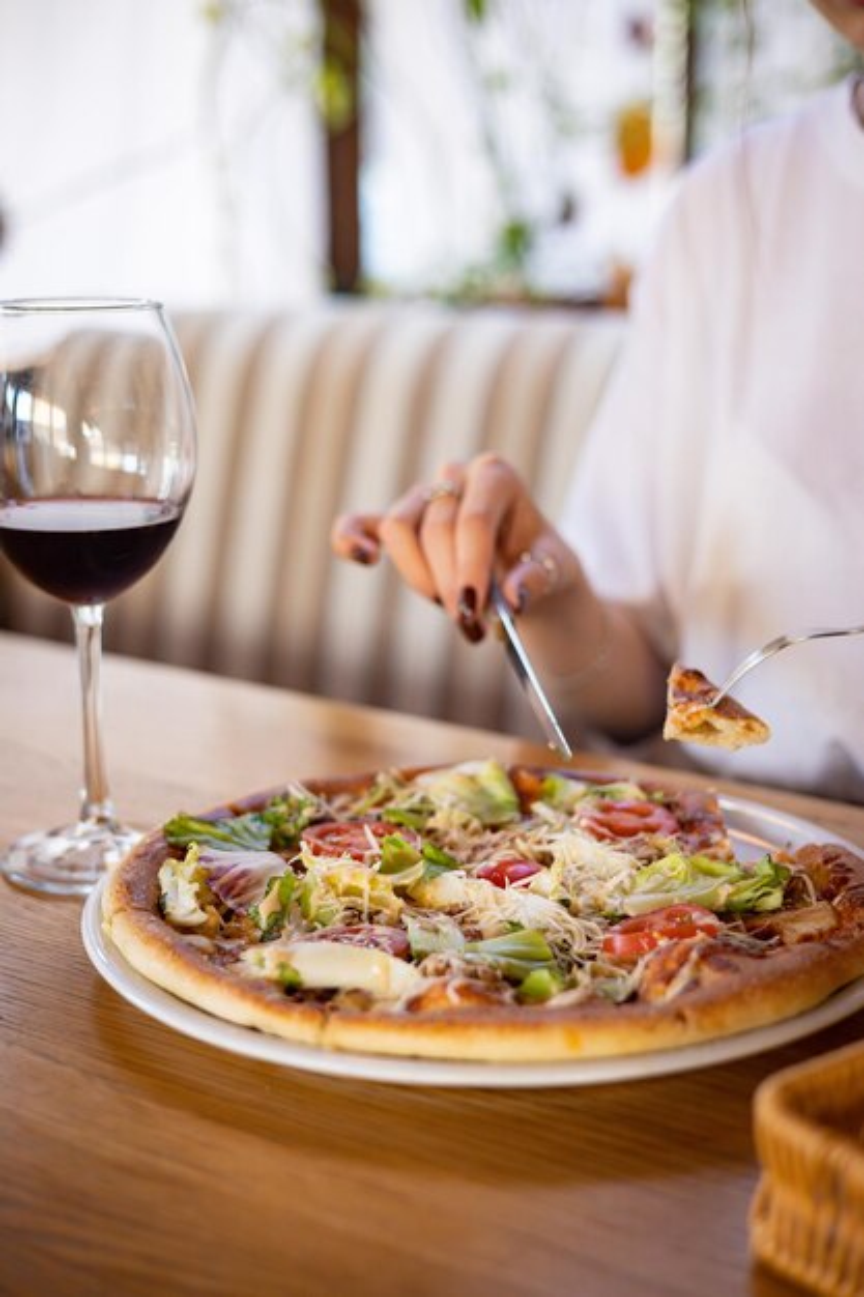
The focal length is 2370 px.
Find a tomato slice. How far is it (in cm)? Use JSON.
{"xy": [657, 931], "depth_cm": 85.7}
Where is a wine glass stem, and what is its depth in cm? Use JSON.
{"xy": [92, 713], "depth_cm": 102.3}
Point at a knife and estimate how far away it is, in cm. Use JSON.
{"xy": [527, 674], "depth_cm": 102.9}
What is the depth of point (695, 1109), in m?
0.80
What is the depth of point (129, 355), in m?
0.98
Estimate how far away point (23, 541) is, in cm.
98.1
